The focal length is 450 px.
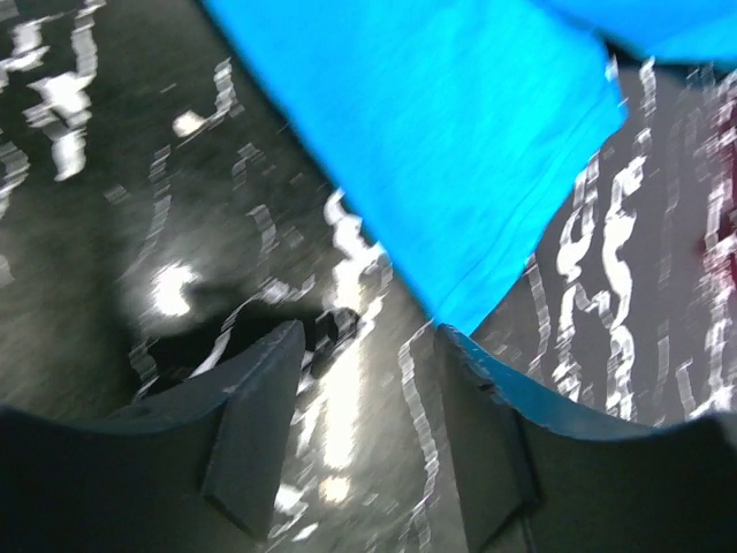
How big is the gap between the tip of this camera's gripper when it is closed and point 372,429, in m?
0.04

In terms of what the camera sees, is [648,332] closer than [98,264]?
No

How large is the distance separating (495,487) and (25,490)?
0.225 feet

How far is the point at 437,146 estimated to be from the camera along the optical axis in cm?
17.4

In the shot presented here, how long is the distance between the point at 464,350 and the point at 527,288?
0.368 feet

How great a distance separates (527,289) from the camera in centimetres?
21.4

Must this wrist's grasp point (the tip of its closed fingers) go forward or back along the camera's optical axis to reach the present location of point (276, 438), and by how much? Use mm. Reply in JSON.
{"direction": "back", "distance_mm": 27}

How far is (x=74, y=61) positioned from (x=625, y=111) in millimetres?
264

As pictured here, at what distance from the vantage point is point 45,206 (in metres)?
0.12

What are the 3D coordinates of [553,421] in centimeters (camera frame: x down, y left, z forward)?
(2.3, -3.0, 7.2)

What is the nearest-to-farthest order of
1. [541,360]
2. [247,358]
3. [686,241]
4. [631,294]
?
[247,358] → [541,360] → [631,294] → [686,241]

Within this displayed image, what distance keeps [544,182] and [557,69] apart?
0.06m

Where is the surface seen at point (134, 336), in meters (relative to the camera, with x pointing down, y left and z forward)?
(0.016, 0.067, 0.127)

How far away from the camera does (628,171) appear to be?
256 millimetres

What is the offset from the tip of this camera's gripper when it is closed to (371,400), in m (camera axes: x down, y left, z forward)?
(0.026, -0.002, 0.021)

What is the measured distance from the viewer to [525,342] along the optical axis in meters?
0.21

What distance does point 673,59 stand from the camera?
262 mm

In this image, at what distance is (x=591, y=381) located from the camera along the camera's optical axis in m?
0.24

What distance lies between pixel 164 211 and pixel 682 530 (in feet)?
0.44

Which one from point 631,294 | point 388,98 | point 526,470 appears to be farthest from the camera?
point 631,294

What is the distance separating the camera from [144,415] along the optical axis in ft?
0.24

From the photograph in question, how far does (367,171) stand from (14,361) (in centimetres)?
11.7

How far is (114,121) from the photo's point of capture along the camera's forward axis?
12.3 cm

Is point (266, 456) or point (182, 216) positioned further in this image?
point (182, 216)

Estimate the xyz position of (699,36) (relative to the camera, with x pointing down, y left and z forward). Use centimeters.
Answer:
(-13.5, -18.1, 24.5)

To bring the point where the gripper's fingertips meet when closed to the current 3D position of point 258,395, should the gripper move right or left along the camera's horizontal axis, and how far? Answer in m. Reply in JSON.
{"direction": "left", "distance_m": 0.024}

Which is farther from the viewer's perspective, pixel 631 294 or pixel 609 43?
pixel 631 294
